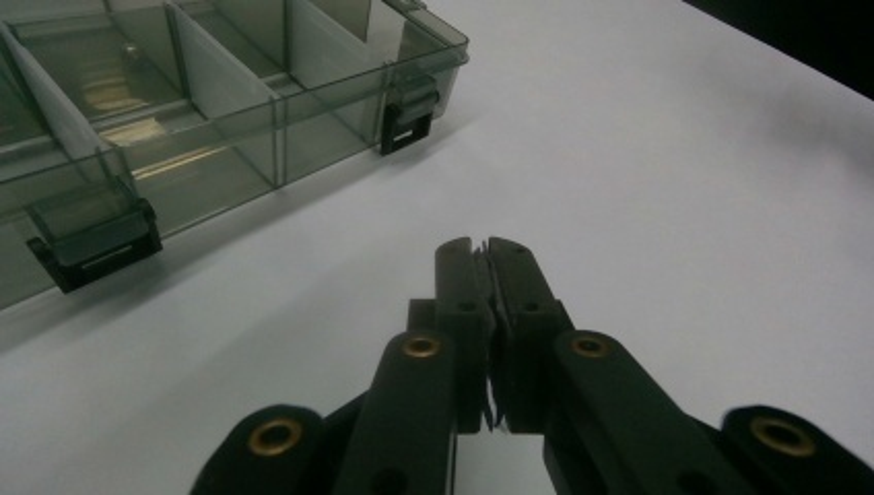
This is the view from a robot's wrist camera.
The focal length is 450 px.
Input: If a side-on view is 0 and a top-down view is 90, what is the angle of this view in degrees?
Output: 50
